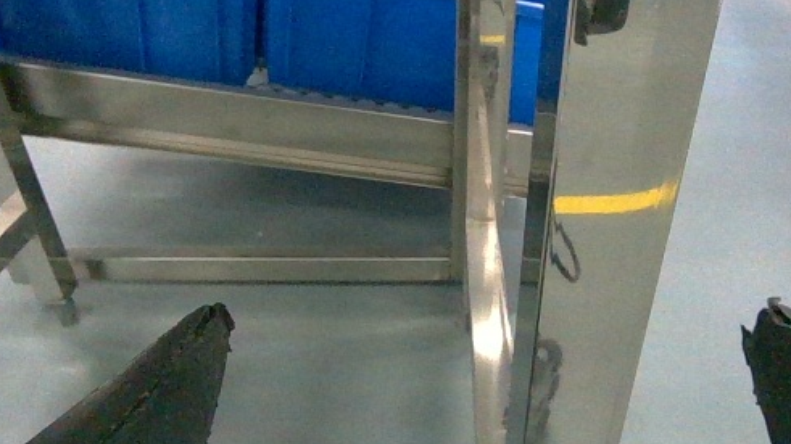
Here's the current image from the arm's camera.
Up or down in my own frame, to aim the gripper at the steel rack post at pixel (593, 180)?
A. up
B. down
B. down

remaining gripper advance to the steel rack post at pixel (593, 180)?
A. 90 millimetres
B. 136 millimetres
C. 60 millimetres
A. 90 millimetres

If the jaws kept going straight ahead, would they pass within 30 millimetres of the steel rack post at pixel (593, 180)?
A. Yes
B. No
B. No

